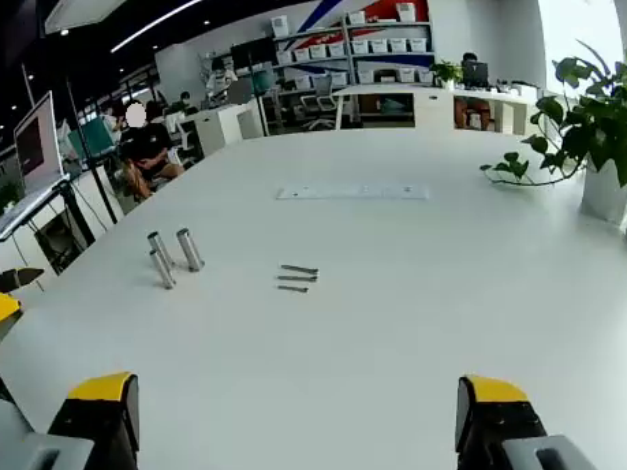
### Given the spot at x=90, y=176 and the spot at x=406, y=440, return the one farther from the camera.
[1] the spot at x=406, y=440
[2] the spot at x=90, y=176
[2] the spot at x=90, y=176

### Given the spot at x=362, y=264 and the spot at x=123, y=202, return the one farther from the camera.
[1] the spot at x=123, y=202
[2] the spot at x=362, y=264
[1] the spot at x=123, y=202

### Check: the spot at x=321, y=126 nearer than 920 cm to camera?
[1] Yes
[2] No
[1] Yes

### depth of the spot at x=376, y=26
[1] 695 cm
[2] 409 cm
[2] 409 cm

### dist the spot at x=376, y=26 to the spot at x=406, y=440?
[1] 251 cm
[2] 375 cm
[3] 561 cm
[3] 561 cm

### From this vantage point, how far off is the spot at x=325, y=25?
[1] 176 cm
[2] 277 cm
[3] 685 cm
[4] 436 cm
[4] 436 cm

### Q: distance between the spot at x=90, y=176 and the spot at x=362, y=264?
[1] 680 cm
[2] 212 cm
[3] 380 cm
[2] 212 cm

